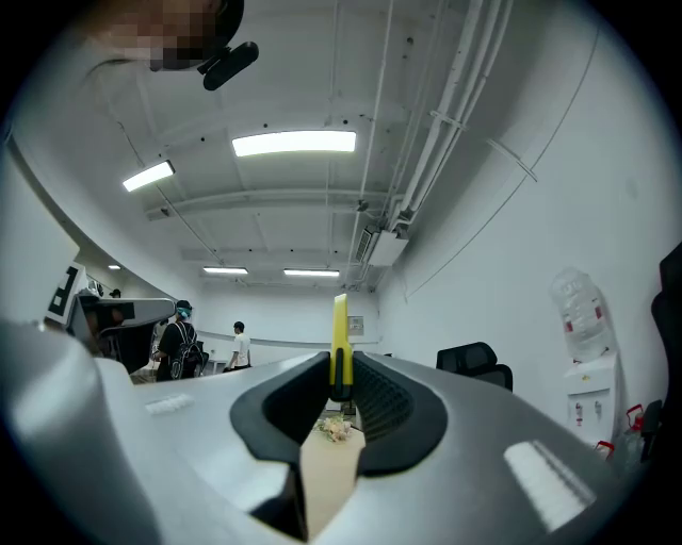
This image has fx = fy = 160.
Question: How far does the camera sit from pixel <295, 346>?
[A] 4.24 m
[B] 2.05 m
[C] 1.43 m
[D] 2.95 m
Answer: A

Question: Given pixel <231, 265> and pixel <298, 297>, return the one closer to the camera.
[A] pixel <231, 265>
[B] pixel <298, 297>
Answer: A

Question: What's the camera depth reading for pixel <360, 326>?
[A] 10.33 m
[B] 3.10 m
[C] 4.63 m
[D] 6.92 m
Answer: C

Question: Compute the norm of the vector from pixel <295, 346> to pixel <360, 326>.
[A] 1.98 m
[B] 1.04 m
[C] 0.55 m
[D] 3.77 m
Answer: A

